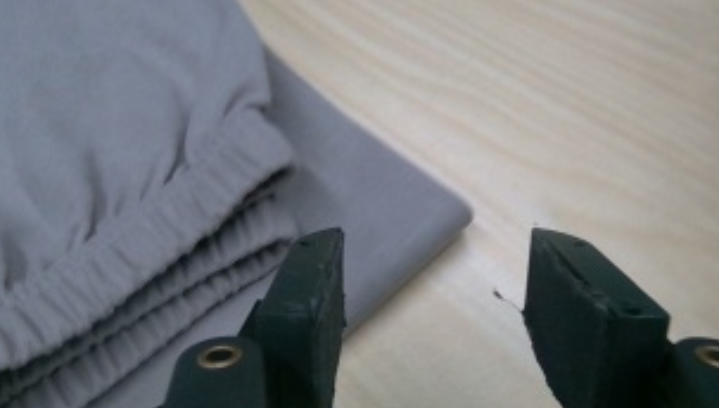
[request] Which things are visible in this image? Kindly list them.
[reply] Folded grey fabric, a wood-grain surface, gripper fingers
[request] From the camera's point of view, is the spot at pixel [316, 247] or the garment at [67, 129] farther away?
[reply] The garment at [67, 129]
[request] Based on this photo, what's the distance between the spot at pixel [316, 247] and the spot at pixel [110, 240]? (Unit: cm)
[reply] Approx. 9.1 cm
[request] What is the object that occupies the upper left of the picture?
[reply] Grey fabric with a gathered edge
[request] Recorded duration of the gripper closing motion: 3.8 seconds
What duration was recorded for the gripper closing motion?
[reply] The recorded duration of the gripper closing motion was 3.8 seconds.
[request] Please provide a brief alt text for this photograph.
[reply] Folded grey fabric with gathered edges lies on a pale wood-grain surface in front of two dark gripper fingers.
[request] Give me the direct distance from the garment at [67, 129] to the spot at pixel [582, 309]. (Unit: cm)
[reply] Approx. 18.7 cm
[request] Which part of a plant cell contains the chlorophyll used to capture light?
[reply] Chlorophyll is contained in the chloroplasts of a plant cell.
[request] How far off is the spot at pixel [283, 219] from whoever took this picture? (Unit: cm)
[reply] Approx. 16.7 cm
